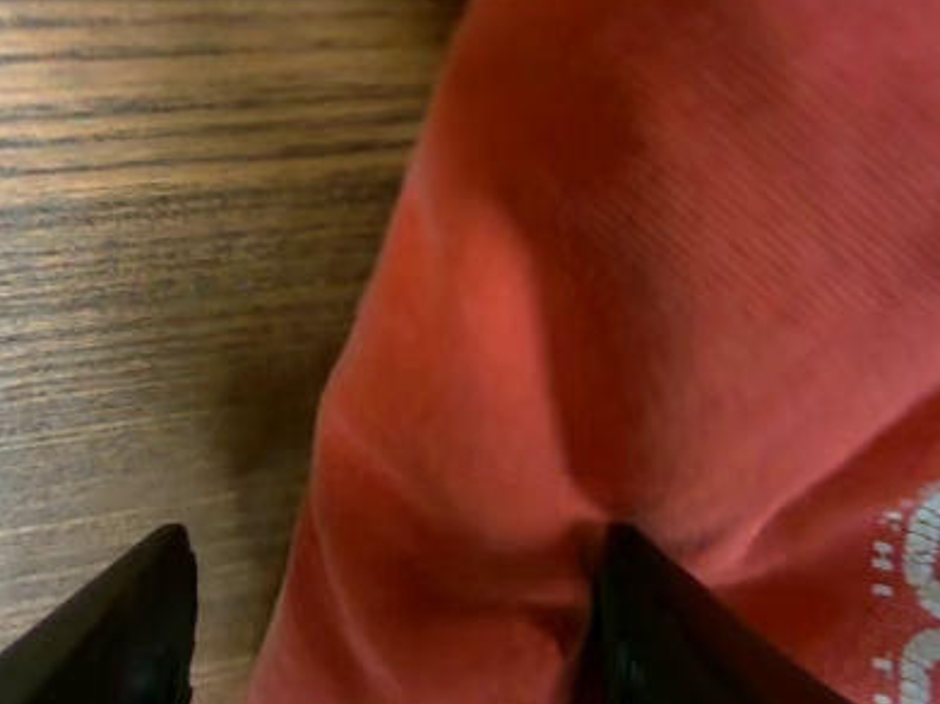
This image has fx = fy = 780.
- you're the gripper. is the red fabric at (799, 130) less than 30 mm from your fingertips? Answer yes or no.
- No.
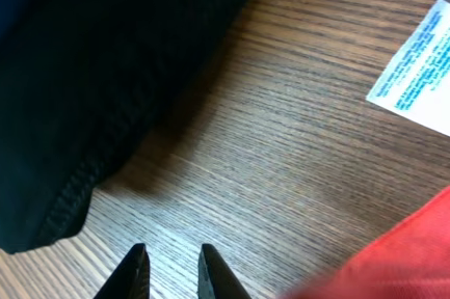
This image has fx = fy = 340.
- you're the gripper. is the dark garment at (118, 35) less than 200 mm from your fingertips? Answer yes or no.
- Yes.
